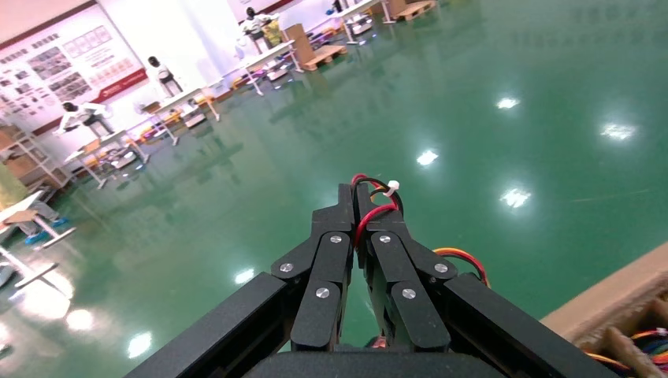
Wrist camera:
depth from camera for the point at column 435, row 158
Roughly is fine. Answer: 2.56 meters.
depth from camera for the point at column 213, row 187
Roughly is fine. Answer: 3.81 meters.
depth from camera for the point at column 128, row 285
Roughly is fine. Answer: 3.05 meters.
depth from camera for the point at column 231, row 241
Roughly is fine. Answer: 2.93 meters.
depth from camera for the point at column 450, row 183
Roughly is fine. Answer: 2.32 meters.
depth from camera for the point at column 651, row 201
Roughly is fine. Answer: 1.67 meters.
